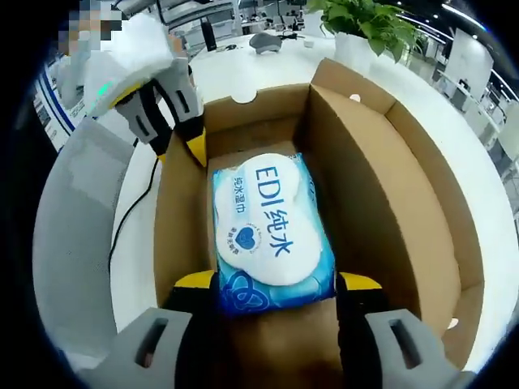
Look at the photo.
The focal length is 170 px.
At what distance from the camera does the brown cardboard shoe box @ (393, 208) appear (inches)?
3.4 inches

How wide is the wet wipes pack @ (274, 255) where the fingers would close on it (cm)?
7.8 centimeters

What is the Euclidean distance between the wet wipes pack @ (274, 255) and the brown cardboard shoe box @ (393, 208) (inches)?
3.3 inches

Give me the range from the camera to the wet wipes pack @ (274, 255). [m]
0.107 meters

